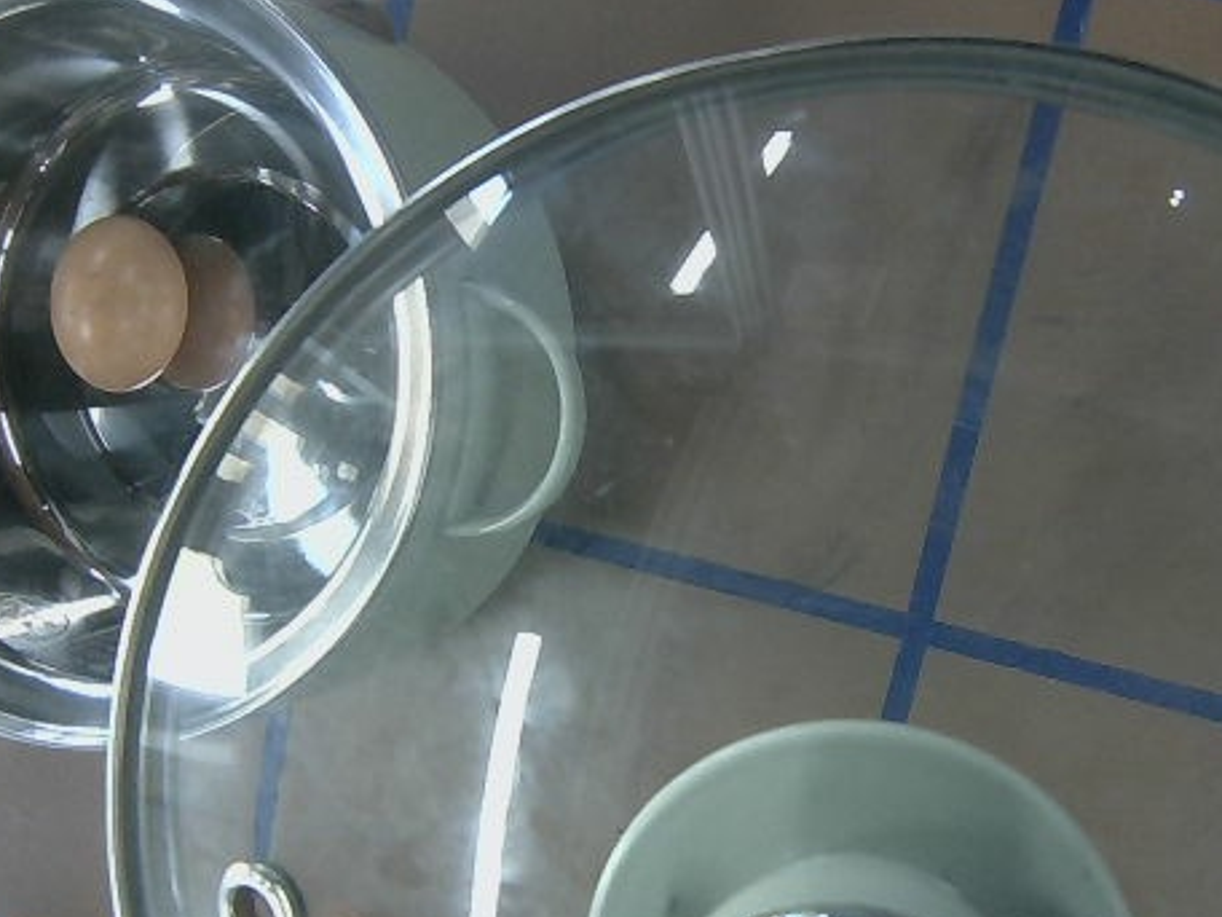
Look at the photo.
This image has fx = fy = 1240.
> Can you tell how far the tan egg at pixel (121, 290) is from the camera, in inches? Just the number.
15.6
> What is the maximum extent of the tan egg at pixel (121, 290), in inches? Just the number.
2.2
